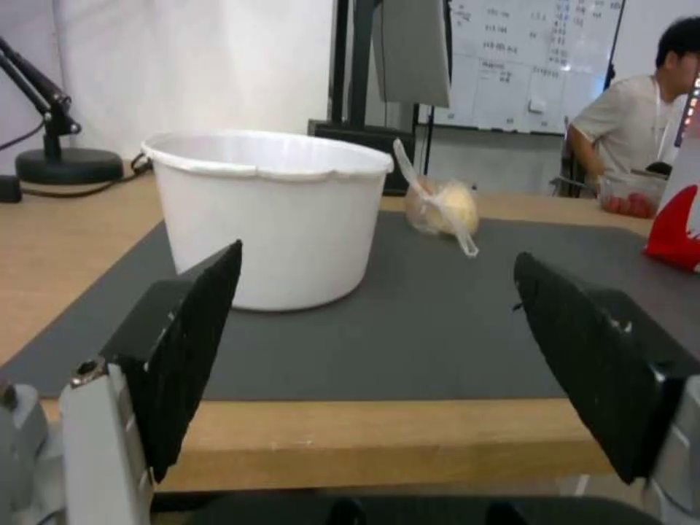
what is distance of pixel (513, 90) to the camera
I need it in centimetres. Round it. ~282 cm
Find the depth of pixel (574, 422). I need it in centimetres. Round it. ~24 cm
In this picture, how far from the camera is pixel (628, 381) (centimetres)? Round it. ~8 cm
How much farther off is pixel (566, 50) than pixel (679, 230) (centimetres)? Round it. ~226 cm
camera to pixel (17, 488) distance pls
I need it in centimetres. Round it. ~7 cm
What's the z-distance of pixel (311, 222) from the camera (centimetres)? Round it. ~28 cm
